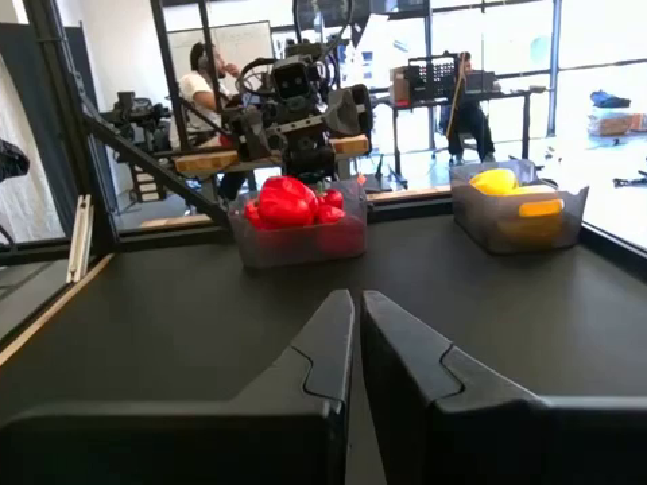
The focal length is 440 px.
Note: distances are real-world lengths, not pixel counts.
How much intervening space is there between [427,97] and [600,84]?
1519 millimetres

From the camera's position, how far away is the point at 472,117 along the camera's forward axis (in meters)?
3.342

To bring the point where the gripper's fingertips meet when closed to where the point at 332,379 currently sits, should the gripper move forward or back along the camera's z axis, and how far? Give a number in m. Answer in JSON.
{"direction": "back", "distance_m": 0.045}

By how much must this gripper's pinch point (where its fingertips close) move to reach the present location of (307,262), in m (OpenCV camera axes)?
(-0.032, 0.007, 0.484)

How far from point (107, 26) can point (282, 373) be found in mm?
3993

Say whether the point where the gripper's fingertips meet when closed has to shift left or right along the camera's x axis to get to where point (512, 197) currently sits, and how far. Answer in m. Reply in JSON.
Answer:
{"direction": "right", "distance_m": 0.221}

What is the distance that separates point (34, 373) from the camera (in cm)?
40.9

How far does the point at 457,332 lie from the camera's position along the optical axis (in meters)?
0.400

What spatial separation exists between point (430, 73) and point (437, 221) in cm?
283.3

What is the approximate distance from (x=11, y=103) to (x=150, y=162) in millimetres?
2378

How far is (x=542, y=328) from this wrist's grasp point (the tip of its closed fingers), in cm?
34.4

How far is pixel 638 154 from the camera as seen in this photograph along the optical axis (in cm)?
341.1

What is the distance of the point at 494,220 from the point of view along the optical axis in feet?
1.801

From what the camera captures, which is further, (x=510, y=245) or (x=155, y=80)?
(x=155, y=80)

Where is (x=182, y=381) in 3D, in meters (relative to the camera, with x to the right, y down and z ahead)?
(-0.120, 0.119, 0.374)

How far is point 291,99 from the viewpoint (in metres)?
0.567

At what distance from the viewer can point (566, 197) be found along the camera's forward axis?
0.537 m

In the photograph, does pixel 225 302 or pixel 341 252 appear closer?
pixel 225 302

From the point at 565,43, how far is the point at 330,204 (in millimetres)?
3762

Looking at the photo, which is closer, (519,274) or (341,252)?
(519,274)

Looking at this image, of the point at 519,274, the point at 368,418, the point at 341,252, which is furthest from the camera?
the point at 341,252

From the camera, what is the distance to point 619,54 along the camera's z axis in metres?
3.430

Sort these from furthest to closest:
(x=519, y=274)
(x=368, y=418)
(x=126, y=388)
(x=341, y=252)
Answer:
(x=341, y=252) → (x=519, y=274) → (x=126, y=388) → (x=368, y=418)

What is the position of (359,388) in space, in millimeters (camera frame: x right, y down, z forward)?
(28, 115, 343)

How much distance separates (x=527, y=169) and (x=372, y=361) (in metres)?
0.650

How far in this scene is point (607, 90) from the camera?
3.528m

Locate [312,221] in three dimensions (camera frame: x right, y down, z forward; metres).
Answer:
(-0.015, -0.028, 0.586)
